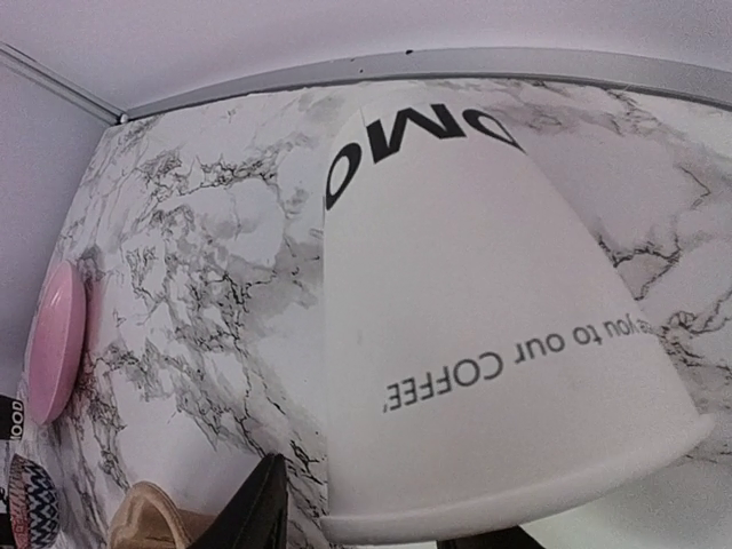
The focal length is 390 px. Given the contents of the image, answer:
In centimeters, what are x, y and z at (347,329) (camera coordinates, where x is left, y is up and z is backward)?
(0.2, -1.2, -8.2)

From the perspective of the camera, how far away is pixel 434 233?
78 millimetres

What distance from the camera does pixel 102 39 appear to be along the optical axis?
328 millimetres

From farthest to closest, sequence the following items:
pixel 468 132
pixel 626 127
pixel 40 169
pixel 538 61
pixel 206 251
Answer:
pixel 40 169
pixel 206 251
pixel 538 61
pixel 626 127
pixel 468 132

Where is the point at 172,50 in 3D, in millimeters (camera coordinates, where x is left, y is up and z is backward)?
(183, 220, -321)

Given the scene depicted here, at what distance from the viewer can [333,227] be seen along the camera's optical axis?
0.10 metres

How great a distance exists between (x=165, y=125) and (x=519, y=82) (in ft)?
1.23

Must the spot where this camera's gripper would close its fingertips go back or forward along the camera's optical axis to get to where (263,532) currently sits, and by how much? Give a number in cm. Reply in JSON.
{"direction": "back", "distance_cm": 2.5}

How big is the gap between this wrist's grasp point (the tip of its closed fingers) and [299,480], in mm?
79

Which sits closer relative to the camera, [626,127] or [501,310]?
[501,310]

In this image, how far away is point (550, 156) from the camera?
138 millimetres

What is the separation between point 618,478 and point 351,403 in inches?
1.92

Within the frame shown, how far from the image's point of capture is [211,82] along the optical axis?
0.36 meters

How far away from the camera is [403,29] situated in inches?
7.88

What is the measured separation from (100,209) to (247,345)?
1.269 feet

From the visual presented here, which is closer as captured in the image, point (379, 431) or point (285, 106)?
point (379, 431)

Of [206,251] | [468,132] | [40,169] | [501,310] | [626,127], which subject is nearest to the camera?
[501,310]

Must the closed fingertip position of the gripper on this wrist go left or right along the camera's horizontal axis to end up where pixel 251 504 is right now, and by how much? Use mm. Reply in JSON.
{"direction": "left", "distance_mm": 22}

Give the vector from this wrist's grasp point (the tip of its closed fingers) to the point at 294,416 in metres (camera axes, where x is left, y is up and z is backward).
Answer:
(0.029, -0.013, -0.075)

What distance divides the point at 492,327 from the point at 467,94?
0.476 feet

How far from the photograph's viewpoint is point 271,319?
194mm

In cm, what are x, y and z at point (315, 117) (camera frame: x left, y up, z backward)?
(2.5, 9.4, -22.8)

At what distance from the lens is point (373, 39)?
8.57 inches

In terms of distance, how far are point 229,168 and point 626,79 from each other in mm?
247

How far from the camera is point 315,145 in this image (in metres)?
0.22

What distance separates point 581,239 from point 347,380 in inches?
2.21
